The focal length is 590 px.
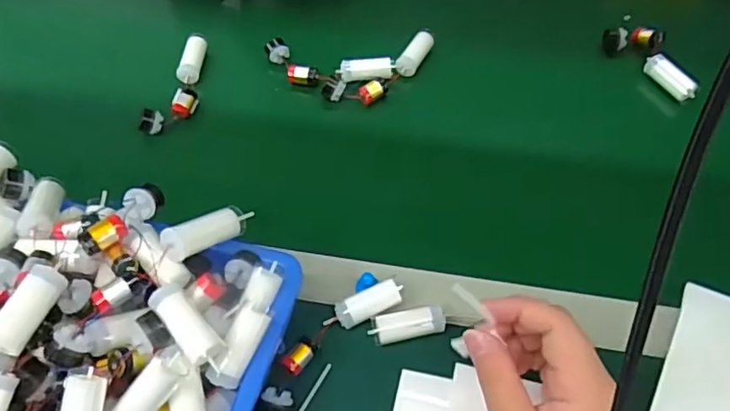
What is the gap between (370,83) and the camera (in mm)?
568

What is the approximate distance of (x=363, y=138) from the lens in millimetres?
602

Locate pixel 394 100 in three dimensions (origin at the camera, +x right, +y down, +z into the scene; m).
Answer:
(0.029, -0.106, 0.598)

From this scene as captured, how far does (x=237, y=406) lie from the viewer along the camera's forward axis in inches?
13.68

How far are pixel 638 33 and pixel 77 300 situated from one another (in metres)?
0.555

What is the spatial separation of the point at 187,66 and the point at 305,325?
0.993 ft

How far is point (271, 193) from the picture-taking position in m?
0.600

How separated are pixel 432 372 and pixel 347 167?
0.871 ft

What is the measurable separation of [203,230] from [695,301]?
1.145 feet

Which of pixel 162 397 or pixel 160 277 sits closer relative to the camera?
pixel 162 397

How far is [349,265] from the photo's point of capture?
0.453 meters

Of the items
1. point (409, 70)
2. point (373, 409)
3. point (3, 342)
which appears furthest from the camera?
point (409, 70)

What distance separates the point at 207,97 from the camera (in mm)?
587

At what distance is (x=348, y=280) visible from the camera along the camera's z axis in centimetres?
45.0

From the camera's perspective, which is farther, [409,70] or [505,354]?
[409,70]

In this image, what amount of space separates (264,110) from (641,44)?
384mm

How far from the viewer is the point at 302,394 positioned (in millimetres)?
408

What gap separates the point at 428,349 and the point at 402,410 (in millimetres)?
46

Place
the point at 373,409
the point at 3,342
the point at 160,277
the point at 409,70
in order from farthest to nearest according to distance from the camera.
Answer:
the point at 409,70 → the point at 373,409 → the point at 160,277 → the point at 3,342

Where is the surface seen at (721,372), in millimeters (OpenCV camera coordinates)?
(236, 111, 392)

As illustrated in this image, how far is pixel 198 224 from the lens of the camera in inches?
14.51

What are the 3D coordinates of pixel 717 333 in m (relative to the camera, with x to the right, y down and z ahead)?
(0.244, 0.088, 0.409)

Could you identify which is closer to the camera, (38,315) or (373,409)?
(38,315)
